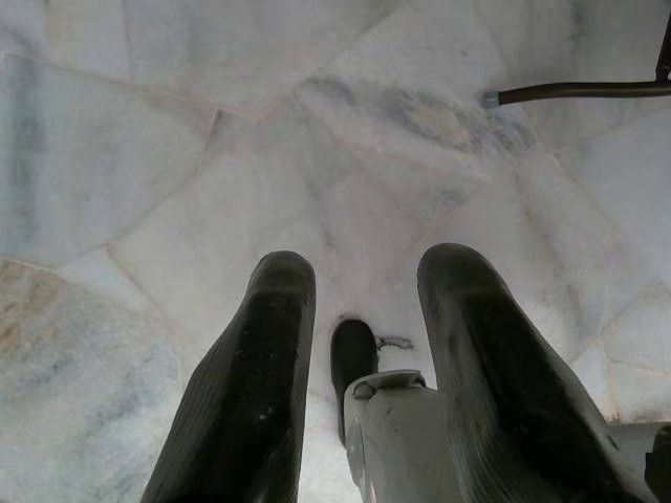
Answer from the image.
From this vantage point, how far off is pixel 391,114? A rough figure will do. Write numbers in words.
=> sixty-nine centimetres
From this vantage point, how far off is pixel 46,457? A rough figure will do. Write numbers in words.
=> sixty-two centimetres
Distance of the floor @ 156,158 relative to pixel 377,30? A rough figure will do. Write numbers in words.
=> forty-two centimetres
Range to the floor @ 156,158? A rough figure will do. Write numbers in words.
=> sixty-six centimetres
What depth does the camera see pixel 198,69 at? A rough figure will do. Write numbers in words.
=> sixty-eight centimetres
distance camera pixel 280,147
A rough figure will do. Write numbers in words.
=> sixty-eight centimetres
